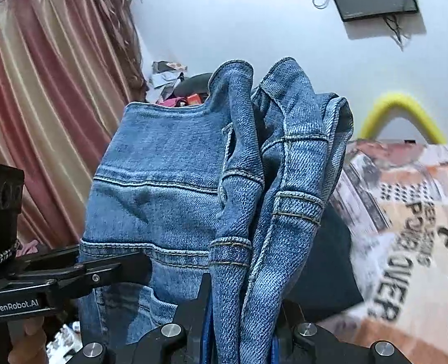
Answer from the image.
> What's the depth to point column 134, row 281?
0.16 m
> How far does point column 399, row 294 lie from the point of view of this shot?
0.25 m
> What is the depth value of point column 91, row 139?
1.58 m
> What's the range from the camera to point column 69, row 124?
1.47 m
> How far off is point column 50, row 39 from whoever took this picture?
1.33 m
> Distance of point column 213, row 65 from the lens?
1.69 m
